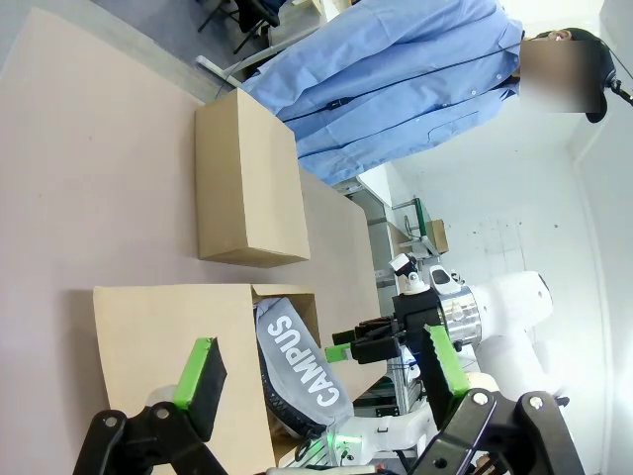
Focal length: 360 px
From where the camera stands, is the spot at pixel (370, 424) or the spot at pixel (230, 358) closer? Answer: the spot at pixel (230, 358)
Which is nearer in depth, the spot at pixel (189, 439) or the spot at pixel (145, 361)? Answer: the spot at pixel (189, 439)
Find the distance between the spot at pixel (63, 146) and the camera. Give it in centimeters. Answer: 30.5 cm
